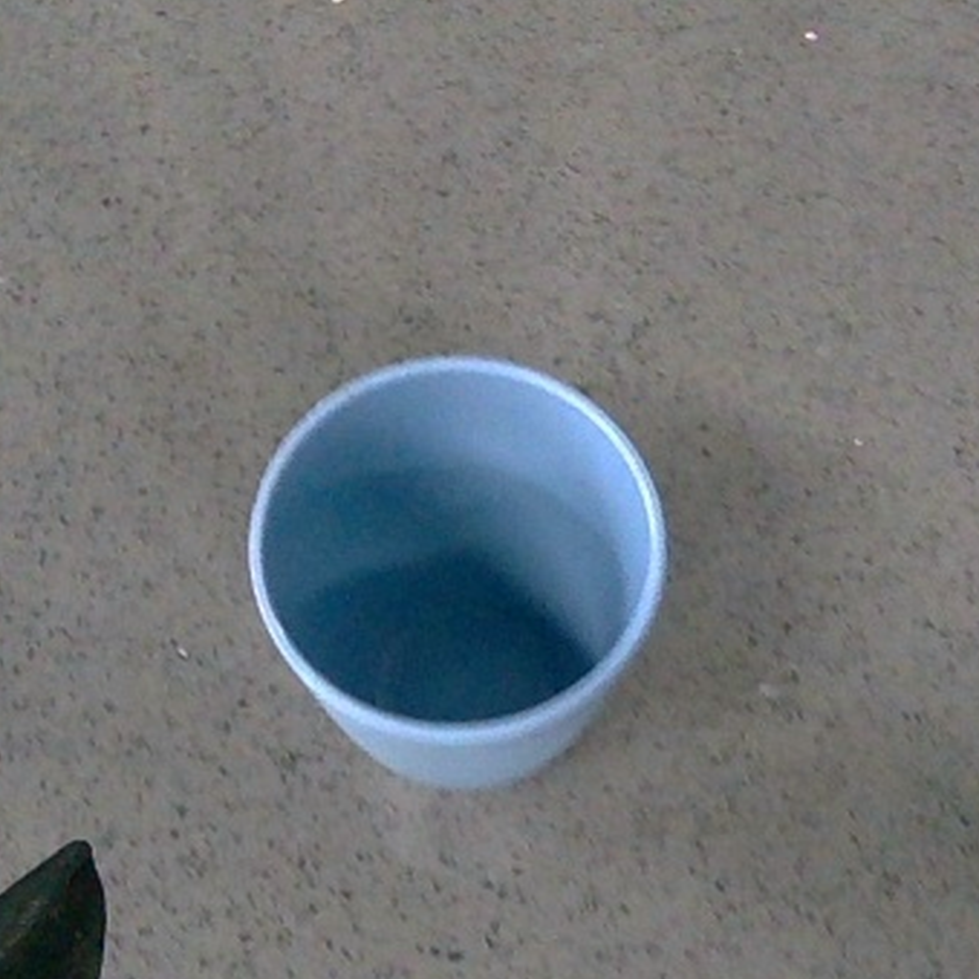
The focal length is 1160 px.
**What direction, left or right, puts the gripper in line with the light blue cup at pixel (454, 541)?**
Left, I think.

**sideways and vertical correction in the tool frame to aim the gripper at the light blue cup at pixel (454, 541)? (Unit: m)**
Go 0.011 m left and 0.051 m down.

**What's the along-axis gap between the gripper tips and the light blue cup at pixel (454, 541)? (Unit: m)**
Roughly 0.181 m ahead of the tips.

